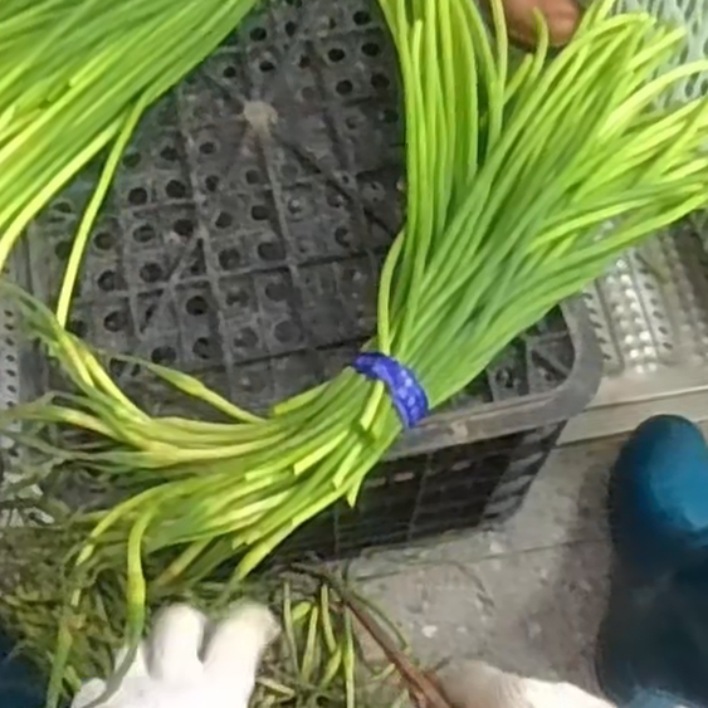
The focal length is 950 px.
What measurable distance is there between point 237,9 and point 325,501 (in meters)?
0.36

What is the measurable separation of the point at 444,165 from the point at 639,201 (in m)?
0.13

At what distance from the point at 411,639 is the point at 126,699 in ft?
1.22

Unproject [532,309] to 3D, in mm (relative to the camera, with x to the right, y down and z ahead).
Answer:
(103, -25, 547)

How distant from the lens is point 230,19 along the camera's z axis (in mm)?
640

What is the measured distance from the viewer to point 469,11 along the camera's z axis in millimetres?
631

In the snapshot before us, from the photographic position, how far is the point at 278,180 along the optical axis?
2.002 ft

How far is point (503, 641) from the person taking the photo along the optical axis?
29.63 inches

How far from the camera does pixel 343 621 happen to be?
0.75 metres

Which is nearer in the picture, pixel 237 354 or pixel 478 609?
pixel 237 354

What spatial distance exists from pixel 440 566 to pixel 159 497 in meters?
0.36

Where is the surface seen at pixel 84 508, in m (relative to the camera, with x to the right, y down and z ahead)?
(-0.147, 0.085, 0.518)

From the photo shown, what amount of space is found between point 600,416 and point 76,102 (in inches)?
19.74

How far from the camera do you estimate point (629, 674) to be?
26.20 inches

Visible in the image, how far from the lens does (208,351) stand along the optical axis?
0.56 m

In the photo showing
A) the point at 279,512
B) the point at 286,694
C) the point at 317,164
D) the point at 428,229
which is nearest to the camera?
the point at 279,512

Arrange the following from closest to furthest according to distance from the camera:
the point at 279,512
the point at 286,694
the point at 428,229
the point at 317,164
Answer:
the point at 279,512, the point at 428,229, the point at 317,164, the point at 286,694

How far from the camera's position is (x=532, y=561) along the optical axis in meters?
0.78

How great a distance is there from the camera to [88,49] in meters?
0.61

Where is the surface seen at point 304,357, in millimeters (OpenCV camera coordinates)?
(-29, 2, 568)

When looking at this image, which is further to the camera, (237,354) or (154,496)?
(237,354)

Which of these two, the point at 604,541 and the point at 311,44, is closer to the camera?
the point at 311,44

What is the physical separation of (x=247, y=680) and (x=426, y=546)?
0.35 m
